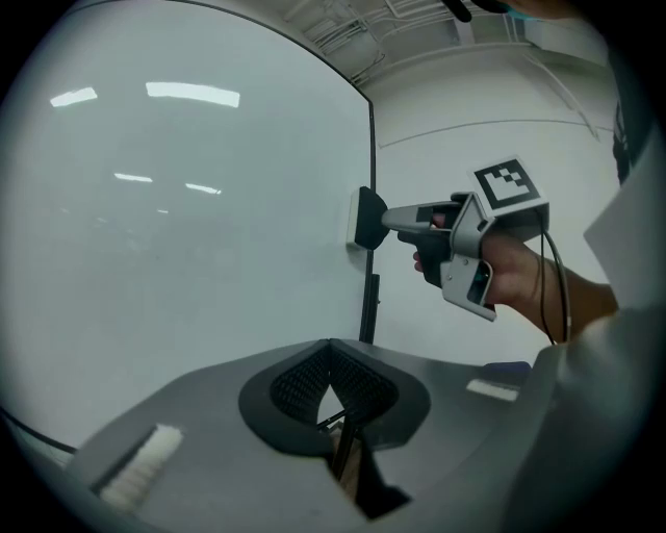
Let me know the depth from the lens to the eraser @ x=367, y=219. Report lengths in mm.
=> 270 millimeters
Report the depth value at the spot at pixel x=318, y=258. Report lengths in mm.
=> 242 millimeters
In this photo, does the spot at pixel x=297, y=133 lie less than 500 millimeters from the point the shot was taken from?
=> yes
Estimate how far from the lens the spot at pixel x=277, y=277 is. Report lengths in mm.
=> 197 millimeters
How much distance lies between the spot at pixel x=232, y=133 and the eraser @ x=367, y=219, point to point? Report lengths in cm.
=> 24.5 centimeters
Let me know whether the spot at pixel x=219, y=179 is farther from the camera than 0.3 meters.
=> no
